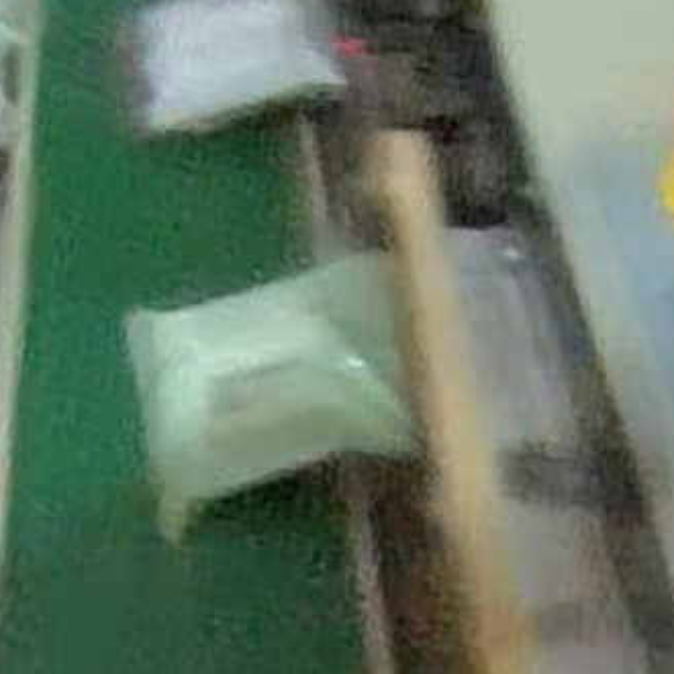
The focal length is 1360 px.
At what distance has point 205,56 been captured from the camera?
72.6 cm

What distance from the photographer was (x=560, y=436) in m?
0.480

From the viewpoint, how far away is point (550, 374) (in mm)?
506

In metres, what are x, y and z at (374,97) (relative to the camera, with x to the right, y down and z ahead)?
(0.019, -0.122, 0.686)

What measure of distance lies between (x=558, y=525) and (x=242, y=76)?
1.190 feet

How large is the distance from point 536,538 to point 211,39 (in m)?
0.383

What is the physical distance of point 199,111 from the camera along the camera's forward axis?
73.3cm

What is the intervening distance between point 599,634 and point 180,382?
0.682ft

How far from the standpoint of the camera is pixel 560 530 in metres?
0.439

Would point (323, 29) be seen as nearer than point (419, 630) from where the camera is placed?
No

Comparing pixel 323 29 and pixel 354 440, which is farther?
pixel 323 29

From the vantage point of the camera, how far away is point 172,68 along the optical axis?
2.401 feet

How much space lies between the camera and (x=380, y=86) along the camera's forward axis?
680mm

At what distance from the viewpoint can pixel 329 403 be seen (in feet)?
1.756

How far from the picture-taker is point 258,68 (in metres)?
0.715

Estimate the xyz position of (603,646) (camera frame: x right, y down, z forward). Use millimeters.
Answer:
(78, 90, 417)

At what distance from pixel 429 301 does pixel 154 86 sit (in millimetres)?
261

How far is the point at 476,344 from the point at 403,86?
0.184 meters

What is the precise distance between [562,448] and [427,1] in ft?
0.813

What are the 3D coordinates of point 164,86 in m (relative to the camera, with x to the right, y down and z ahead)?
(-0.094, -0.136, 0.729)
